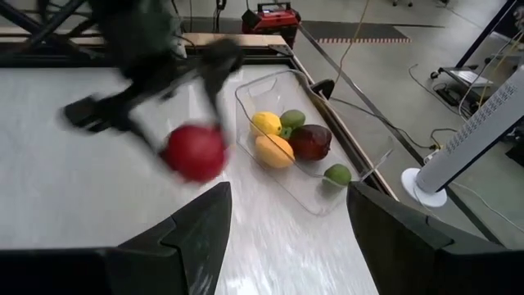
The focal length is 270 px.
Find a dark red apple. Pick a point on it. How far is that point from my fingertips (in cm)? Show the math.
Where the fingertips would meet: at (290, 194), depth ≈ 10.9 cm
Dark red apple: at (309, 138), depth ≈ 49.0 cm
Ahead = object depth − fingertip depth = 49.0 − 10.9 = 38.1 cm
Right of the fingertips ≈ 7.3 cm
Down from the fingertips ≈ -3.7 cm
Straight-line distance = √(ahead² + right² + down²) = √(38.1² + 7.3² + (-3.7)²) = 39.0 cm
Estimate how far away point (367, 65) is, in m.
2.903
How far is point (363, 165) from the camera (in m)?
0.527
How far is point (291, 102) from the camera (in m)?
0.650
